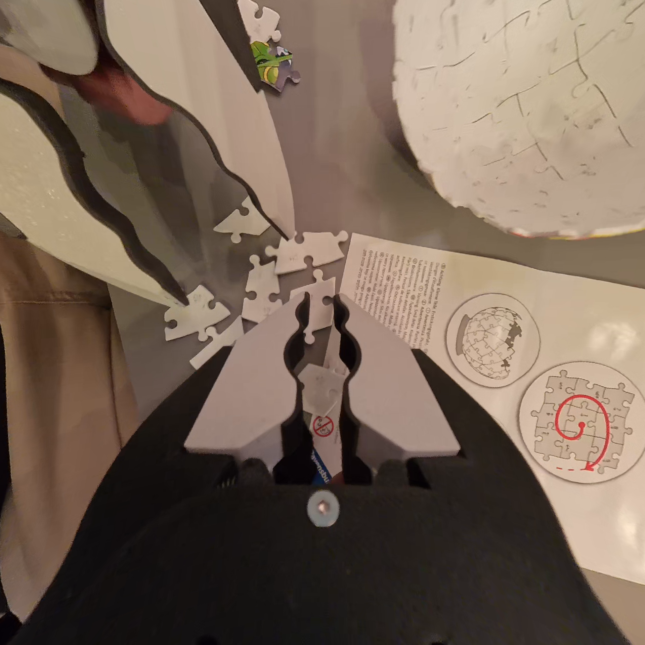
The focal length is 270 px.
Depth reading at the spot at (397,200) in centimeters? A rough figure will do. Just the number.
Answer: 16
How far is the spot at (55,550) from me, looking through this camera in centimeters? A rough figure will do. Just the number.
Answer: 17
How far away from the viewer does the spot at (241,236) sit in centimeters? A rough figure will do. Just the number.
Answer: 16
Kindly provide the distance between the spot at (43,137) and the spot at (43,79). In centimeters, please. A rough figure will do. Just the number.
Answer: 18
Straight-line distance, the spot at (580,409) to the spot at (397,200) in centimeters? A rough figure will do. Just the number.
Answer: 15
